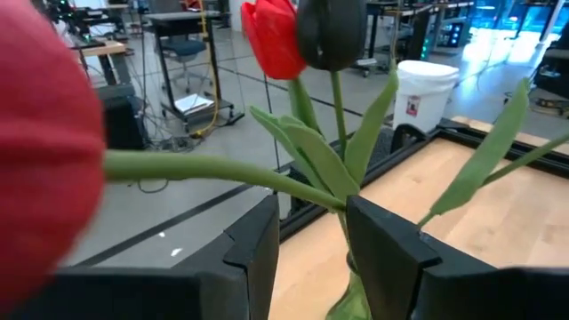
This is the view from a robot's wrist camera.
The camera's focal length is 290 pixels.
In the direction the gripper is pointing, would moving 2.7 centimetres take the fingertips beyond the leaf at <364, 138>?
no
What should the robot do to move the black tulip at <331, 19> to where the leaf at <364, 138> is? Give the distances along the camera's left/right, up/down and forward/back. Give it in cm. Count right and up and forward as positive.
(2.2, -5.4, 2.5)
